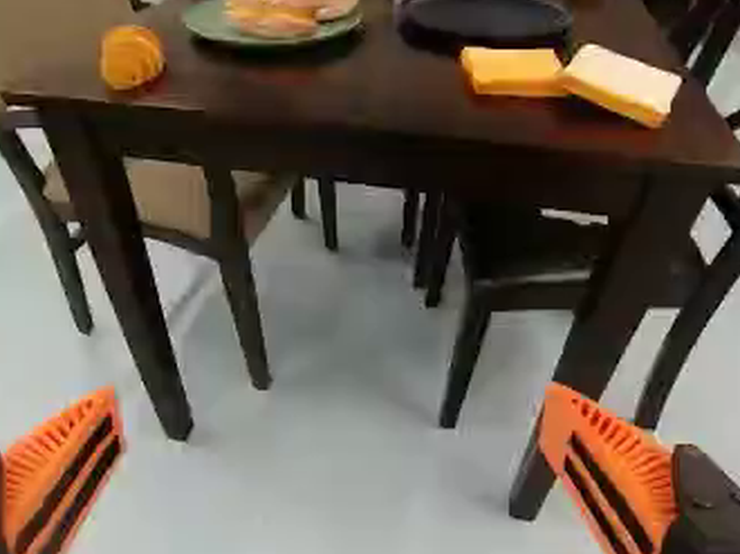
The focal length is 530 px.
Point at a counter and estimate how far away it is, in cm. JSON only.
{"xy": [335, 106], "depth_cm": 56.9}
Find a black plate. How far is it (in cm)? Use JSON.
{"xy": [487, 16], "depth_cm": 78.7}
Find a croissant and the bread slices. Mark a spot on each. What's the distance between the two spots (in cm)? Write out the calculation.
Croissant: pixel (131, 59), depth: about 57.4 cm
Bread slices: pixel (620, 84), depth: about 54.0 cm
Gap across the image: about 51.1 cm
Depth gap = 57.4 - 54.0 = 3.4 cm
Straight-line distance = sqrt(gap across the image^2 + depth gap^2) = sqrt(51.1^2 + 3.4^2) = 51.2 cm
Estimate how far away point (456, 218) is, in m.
0.951
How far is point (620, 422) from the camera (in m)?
0.151
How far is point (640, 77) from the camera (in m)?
0.560
